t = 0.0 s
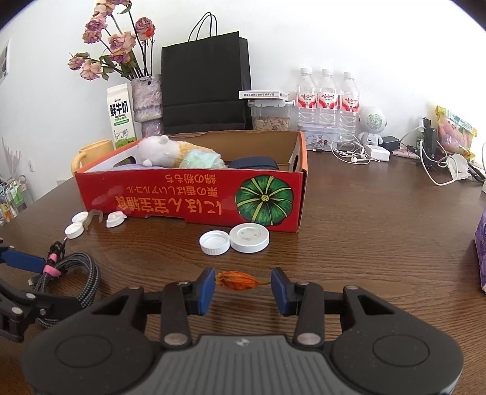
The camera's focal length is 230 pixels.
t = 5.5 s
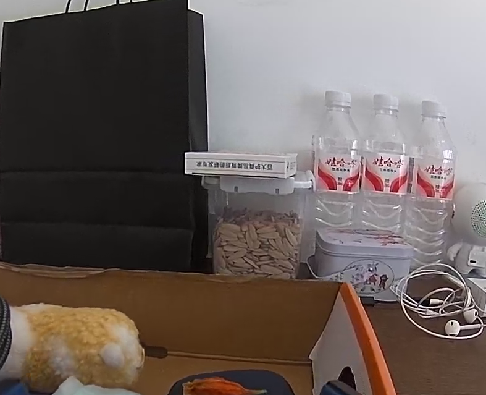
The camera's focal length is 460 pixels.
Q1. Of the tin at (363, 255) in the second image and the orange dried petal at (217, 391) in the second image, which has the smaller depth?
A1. The orange dried petal is closer.

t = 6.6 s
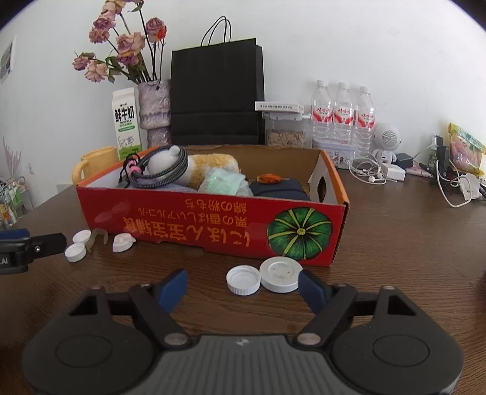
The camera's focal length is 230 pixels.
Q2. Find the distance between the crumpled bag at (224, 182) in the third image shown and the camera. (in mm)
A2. Depth: 232 mm.

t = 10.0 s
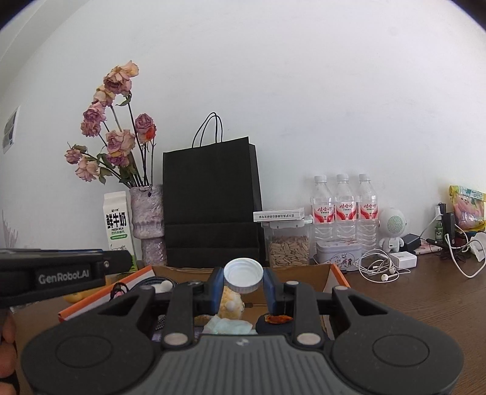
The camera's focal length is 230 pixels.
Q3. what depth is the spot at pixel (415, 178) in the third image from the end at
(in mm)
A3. It's roughly 547 mm from the lens.

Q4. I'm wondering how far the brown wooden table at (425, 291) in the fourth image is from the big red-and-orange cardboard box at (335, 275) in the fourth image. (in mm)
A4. Just about 206 mm.

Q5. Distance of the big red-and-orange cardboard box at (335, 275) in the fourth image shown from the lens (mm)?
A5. Estimated at 296 mm.

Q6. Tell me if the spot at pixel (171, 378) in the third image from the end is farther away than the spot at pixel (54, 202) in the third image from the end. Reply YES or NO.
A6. NO

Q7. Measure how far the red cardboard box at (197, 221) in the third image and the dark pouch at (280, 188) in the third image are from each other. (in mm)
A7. My estimate is 109 mm.

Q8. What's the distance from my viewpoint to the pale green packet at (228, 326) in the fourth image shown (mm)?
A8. Roughly 184 mm.

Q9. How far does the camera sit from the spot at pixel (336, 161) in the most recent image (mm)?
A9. The depth is 578 mm.

